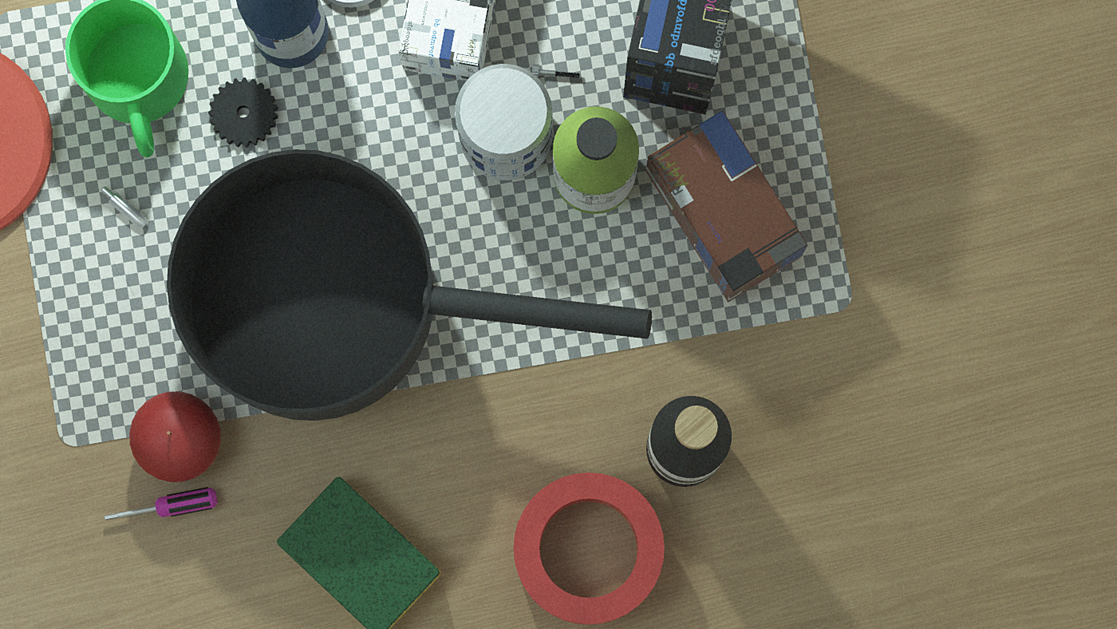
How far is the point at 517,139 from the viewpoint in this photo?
2.416 m

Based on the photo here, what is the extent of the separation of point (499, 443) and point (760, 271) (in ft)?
0.819

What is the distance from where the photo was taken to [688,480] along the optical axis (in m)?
2.416

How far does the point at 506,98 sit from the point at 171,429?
1.180 feet

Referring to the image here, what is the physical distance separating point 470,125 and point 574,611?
0.379 metres

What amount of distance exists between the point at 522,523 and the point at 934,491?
327 millimetres

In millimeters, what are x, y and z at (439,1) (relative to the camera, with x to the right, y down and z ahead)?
(-92, -241, 2461)

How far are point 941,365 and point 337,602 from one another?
508 mm

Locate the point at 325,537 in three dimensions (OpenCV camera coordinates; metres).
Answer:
(-0.180, 0.172, 2.460)

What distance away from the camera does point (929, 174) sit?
2525 mm

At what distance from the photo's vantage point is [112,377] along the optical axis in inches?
98.70

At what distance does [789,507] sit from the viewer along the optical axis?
8.189 feet

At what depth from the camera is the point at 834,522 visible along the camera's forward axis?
2495 mm

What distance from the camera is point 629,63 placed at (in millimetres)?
2387

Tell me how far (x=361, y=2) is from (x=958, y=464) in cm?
59.6

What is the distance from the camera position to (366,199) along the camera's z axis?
8.261 feet

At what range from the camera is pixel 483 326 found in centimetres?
251.1

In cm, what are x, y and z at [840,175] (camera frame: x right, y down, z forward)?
(22.3, -11.0, 252.5)
